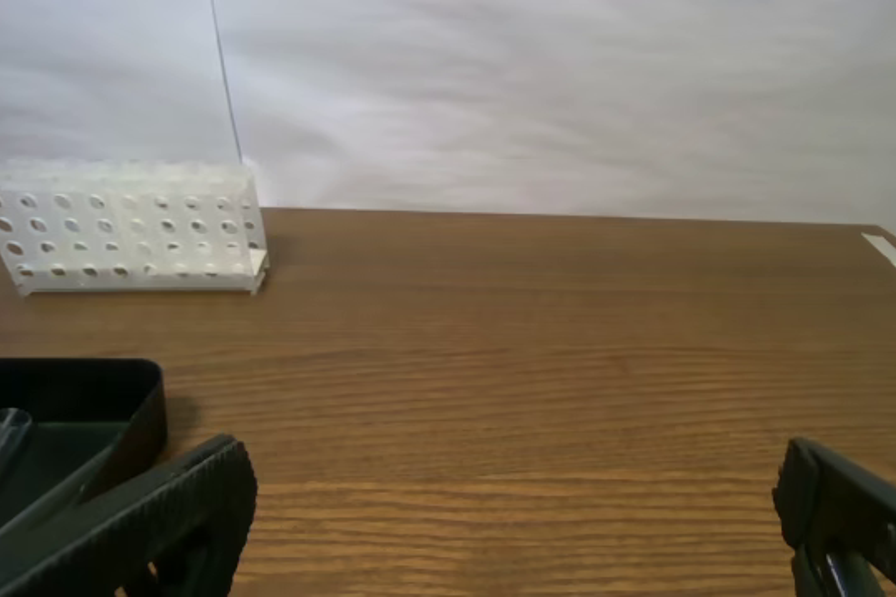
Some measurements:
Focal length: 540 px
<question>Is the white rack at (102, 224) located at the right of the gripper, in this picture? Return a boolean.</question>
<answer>False</answer>
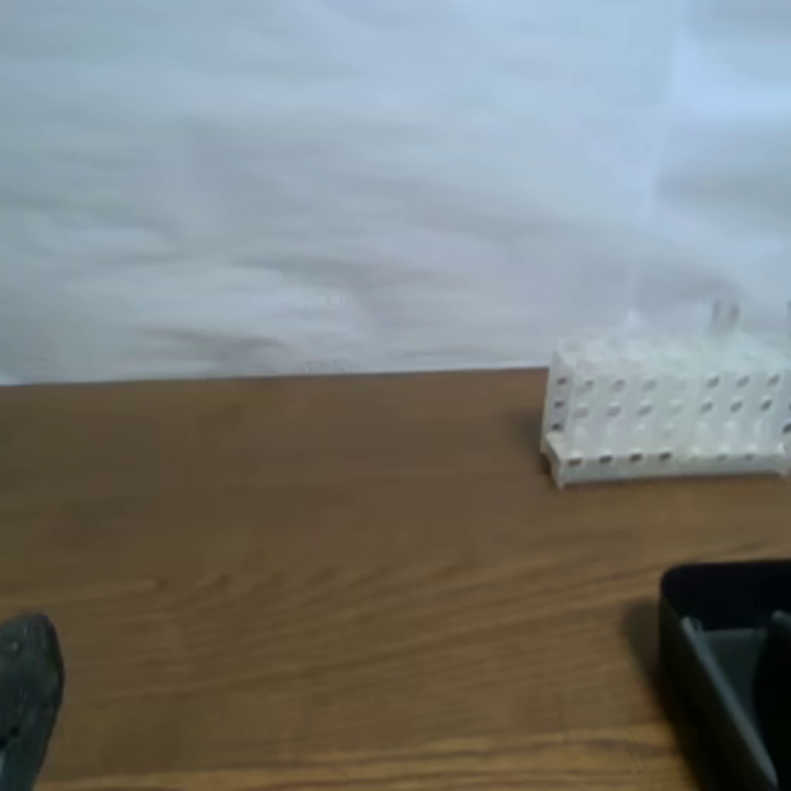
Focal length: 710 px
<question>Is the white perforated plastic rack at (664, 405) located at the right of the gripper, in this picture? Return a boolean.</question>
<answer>True</answer>
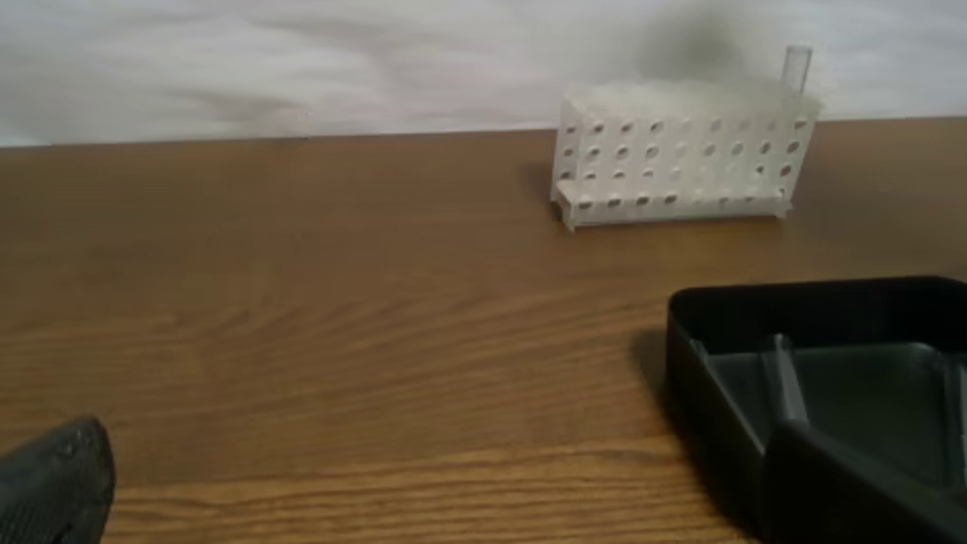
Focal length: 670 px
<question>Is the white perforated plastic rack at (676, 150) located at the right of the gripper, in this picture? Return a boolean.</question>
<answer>True</answer>
